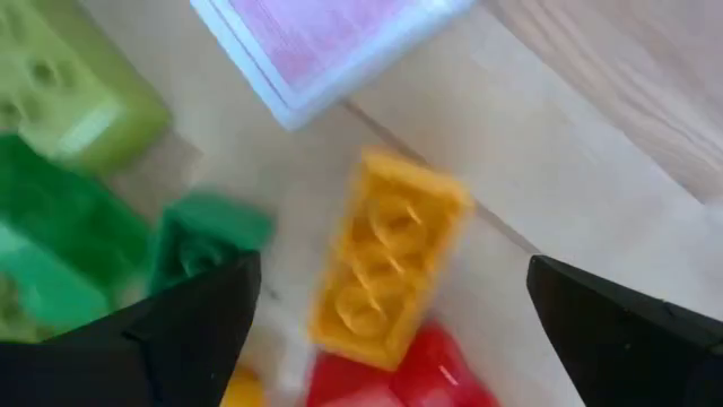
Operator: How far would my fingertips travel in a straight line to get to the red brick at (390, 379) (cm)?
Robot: 3.9 cm
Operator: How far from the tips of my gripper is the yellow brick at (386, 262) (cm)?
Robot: 0.3 cm
